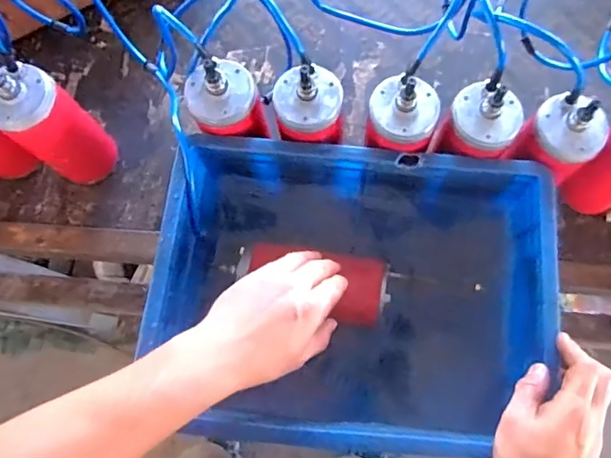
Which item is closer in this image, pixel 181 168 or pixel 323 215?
pixel 181 168

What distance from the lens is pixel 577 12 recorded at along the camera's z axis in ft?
2.33

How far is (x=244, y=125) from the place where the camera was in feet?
1.76

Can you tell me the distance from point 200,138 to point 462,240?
32.6 centimetres

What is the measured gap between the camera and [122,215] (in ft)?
2.19

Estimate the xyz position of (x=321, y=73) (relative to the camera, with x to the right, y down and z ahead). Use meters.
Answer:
(0.017, -0.164, 0.519)

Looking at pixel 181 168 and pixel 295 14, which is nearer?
pixel 181 168

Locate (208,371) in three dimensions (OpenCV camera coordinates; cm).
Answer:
(-7.3, 10.9, 38.6)

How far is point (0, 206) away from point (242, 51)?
1.265ft

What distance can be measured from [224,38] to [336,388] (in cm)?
51.7

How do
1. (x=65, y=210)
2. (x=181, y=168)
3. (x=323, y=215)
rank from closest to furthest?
(x=181, y=168)
(x=323, y=215)
(x=65, y=210)

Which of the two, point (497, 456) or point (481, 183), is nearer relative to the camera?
point (497, 456)

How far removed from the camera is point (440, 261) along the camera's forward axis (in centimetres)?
60.5

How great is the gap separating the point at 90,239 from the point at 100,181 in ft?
0.26

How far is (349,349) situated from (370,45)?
0.43 meters

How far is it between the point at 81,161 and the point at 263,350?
1.186 ft

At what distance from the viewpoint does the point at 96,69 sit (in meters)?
0.73

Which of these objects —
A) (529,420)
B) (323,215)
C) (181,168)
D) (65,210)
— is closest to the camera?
(529,420)

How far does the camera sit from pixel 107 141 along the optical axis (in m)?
0.63

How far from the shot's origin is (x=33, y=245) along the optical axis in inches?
26.52

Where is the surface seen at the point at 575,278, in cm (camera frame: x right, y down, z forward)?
(36.2, 6.7, 64.1)

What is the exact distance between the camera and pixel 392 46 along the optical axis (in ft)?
2.31

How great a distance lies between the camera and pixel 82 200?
2.230 ft
